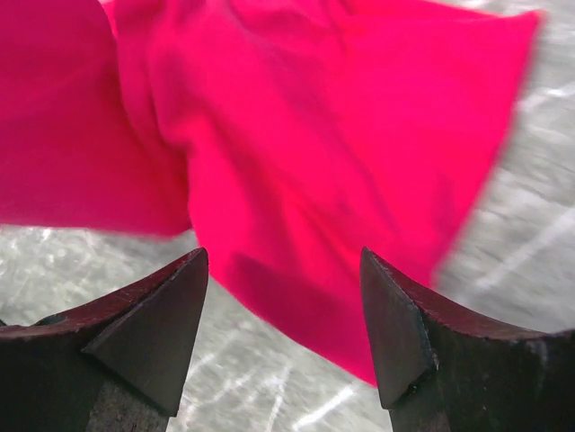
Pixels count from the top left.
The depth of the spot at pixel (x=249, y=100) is 0.209 m.
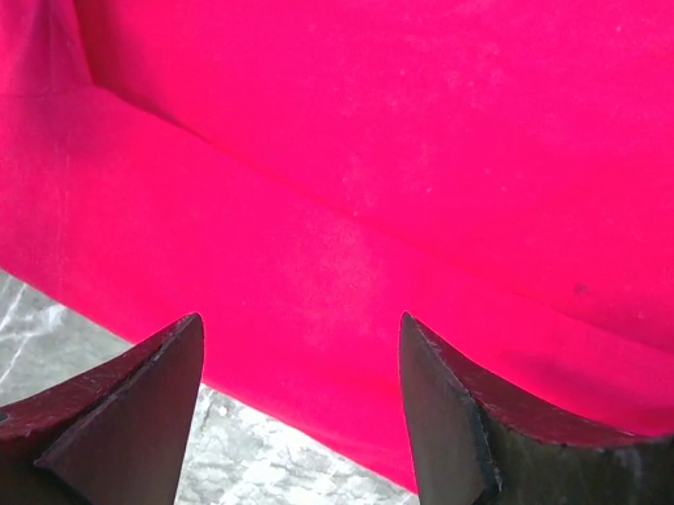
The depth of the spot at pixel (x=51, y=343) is 0.300 m.
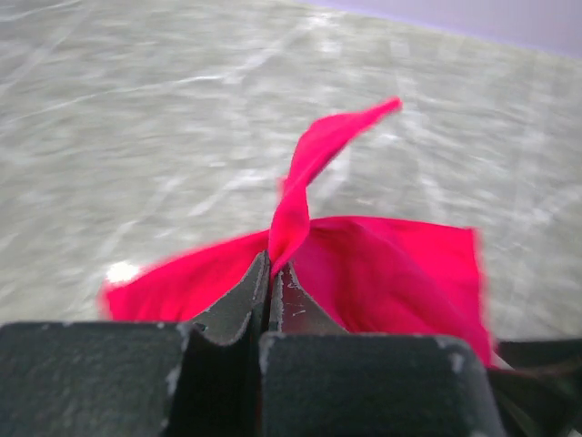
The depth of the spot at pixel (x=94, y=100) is 0.419 m.
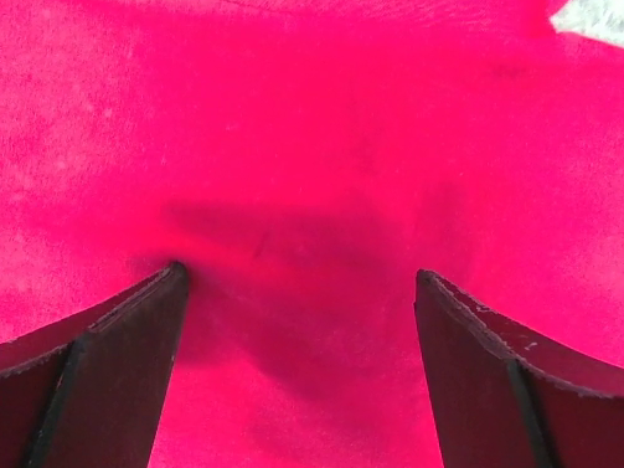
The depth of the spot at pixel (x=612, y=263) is 0.172 m.
